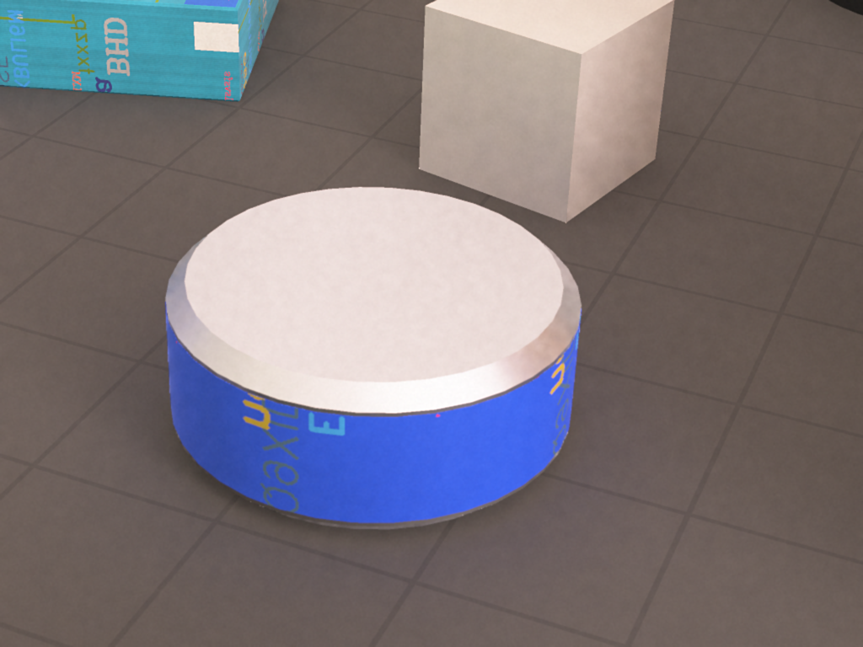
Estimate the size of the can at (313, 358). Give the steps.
True size ≈ 8.2 cm
Endpoints: (168, 358), (576, 358)
Size in pixels = 576 − 168 = 408 px
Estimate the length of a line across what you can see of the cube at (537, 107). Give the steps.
True size ≈ 6.6 cm
Endpoints: (421, 103), (659, 112)
Size in pixels = √((659 − 421)² + (112 − 103)²) = 238 px
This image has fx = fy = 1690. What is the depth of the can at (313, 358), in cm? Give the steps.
Distance = focal length × true size / size in pixels = 1690 × 8.2 / 408 = 34.0 cm
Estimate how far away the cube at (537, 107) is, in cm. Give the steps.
Distance = focal length × true size / size in pixels = 1690 × 6.6 / 238 = 46.9 cm
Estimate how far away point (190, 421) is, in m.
0.337
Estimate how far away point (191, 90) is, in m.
0.492
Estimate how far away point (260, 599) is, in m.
0.314
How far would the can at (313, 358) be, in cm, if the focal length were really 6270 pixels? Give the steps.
Distance = focal length × true size / size in pixels = 6270 × 8.2 / 408 = 126.0 cm
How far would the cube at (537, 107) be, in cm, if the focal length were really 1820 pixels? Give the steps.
Distance = focal length × true size / size in pixels = 1820 × 6.6 / 238 = 50.5 cm
